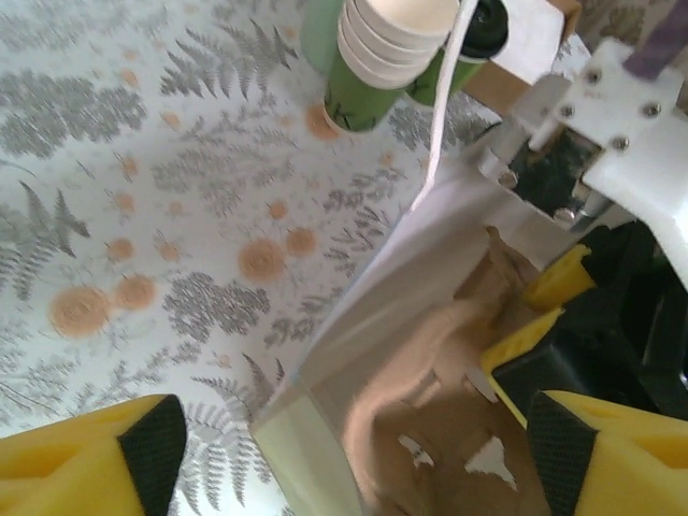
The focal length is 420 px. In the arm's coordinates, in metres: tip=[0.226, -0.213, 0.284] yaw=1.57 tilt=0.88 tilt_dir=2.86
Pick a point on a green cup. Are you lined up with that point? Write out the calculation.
Green cup: at (488, 29)
Where the gripper would land, going straight down: (247, 423)
Offset right in the picture ≈ 0.188 m
Offset up in the picture ≈ 0.344 m
Picture right, in the arm's axes = (cos(yaw), sin(yaw)) = (cos(1.57), sin(1.57)) = (0.001, 1.000)
Picture up, in the arm's axes = (-sin(yaw), cos(yaw)) = (-1.000, 0.001)
Move = offset right × picture right + offset up × picture up = 0.188 × (0.001, 1.000) + 0.344 × (-1.000, 0.001) = (-0.344, 0.188) m
Target = tip + move = (0.226, -0.213) + (-0.344, 0.188) = (-0.118, -0.025) m
Distance to move = √((-0.344)² + 0.188²) = 0.392 m
Lined up (within 0.02 m)? 0.392 ≥ 0.02, so no
